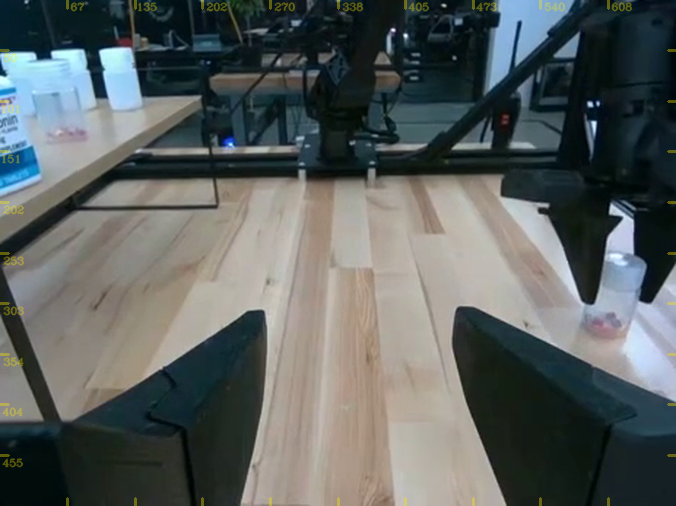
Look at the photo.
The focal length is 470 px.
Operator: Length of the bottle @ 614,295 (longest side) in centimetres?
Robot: I'd guess 7.0 centimeters.
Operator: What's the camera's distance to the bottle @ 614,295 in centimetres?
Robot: It's roughly 35.8 centimeters from the lens.
